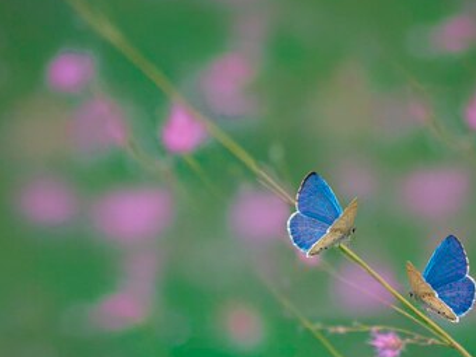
What is the distance between the camera and the blue butterfly at (445, 280) (millimeters)? Digits only. Answer: 286
